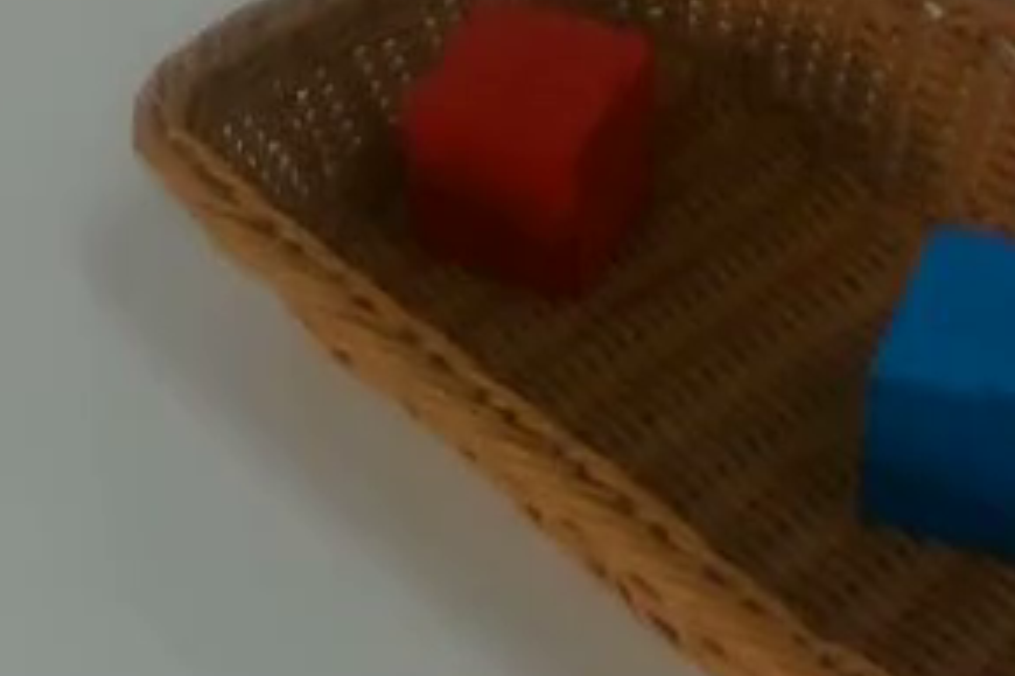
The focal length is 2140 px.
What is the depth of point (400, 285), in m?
0.565
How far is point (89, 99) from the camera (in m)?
0.640
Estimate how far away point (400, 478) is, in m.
0.535
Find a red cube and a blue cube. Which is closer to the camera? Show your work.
Red cube: pixel (533, 110), depth ≈ 52.8 cm
Blue cube: pixel (1009, 348), depth ≈ 46.2 cm
Depths: 46.2 < 52.8
Closer to the camera: blue cube
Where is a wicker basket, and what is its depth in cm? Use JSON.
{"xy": [859, 85], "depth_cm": 57.3}
